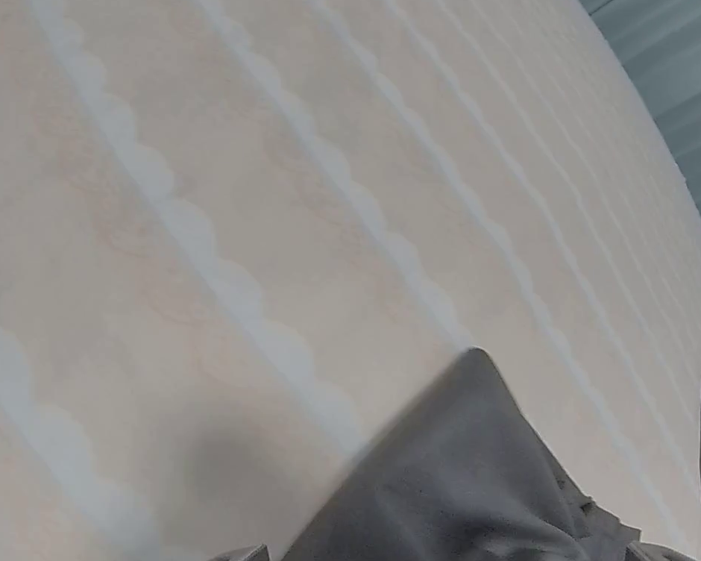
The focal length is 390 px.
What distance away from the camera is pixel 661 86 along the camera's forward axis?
1001 millimetres

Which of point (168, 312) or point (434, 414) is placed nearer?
point (168, 312)

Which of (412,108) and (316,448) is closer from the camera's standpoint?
(316,448)

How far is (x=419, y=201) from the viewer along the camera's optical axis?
210 mm

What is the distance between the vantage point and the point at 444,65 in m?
0.28

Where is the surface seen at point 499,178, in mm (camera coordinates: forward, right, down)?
(261, 101, -75)

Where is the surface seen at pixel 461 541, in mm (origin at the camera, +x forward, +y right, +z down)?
(127, 41, 104)

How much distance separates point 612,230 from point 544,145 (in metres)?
0.12

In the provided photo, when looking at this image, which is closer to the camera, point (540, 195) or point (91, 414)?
point (91, 414)

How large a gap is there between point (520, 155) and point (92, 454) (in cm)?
32.2

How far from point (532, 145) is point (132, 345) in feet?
1.06

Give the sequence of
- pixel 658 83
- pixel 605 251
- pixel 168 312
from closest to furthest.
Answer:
pixel 168 312
pixel 605 251
pixel 658 83

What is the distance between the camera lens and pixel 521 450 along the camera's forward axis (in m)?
0.16

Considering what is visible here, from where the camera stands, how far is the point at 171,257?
0.14 meters

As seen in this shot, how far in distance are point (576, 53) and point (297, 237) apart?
2.223 ft

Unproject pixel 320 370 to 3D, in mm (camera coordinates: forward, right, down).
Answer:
(147, -12, 34)

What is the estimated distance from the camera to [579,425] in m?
0.21

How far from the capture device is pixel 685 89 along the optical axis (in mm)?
945

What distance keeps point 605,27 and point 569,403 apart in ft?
4.76

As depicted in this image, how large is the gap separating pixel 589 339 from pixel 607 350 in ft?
0.10

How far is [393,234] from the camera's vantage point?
0.19 m

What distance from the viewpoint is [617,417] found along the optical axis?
0.791 ft

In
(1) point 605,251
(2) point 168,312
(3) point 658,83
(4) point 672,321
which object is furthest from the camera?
(3) point 658,83
